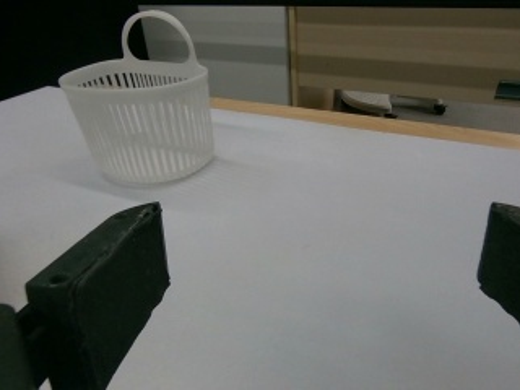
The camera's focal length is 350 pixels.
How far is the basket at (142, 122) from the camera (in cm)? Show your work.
True span ~ 12.9 cm
Edge pixels: (83, 133), (207, 72)
Span in pixels = sqrt((207 - 83)**2 + (133 - 72)**2) = 138 px
Distance = focal length * true span / span in pixels = 350 * 12.9 / 138 = 32.7 cm
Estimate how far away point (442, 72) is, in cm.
129.9
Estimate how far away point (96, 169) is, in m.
0.37
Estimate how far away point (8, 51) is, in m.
1.29
